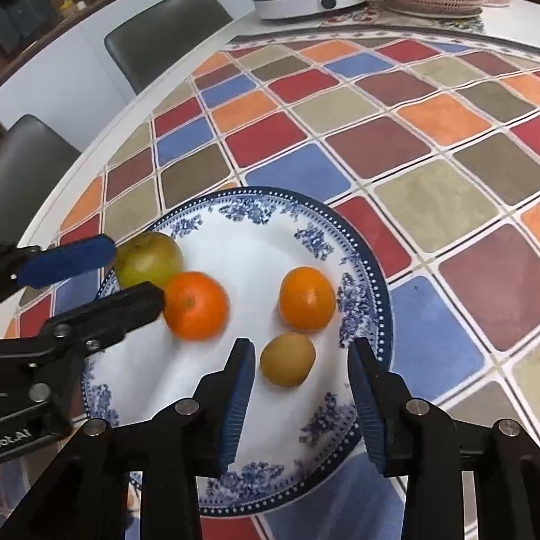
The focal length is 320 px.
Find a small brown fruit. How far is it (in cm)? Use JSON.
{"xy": [287, 359], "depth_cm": 14.5}
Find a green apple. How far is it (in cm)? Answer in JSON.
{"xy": [148, 258], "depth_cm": 18.4}
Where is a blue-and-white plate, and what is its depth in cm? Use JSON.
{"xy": [244, 221], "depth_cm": 22.2}
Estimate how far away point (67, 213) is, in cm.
32.0
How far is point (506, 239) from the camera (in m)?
0.176
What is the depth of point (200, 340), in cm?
18.1
